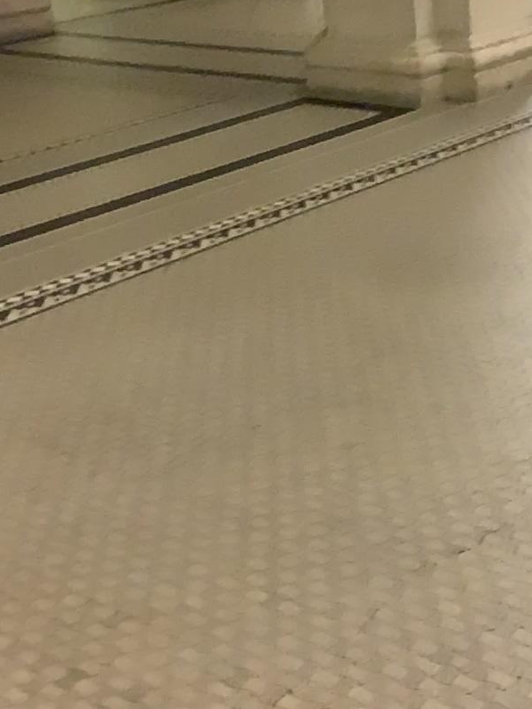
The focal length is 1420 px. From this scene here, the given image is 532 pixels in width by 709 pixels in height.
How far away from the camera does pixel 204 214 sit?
495 centimetres

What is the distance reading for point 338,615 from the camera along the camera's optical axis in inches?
98.7

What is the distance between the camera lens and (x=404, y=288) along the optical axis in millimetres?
4032

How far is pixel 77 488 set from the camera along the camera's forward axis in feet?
10.1

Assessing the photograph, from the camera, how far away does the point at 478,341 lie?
3.60 metres

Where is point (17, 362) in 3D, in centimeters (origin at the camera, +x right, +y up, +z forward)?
(-65, -2, 384)

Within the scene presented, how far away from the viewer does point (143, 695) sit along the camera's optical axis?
7.72 feet

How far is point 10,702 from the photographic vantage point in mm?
2377

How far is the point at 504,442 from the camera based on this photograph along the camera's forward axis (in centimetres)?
306

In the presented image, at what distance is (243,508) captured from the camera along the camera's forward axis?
9.60 feet
